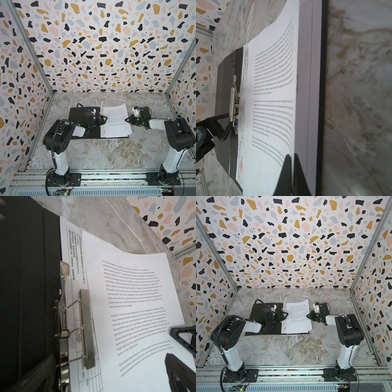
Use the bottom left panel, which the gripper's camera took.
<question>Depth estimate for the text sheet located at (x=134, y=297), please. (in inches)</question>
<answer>8.0in</answer>
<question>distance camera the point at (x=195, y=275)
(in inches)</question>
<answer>21.8in</answer>
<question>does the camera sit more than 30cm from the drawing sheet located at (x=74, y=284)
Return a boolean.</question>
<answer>false</answer>
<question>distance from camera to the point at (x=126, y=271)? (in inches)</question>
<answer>8.4in</answer>
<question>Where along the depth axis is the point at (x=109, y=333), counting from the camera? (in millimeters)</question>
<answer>146mm</answer>
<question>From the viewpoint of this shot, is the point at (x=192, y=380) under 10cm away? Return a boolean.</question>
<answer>true</answer>
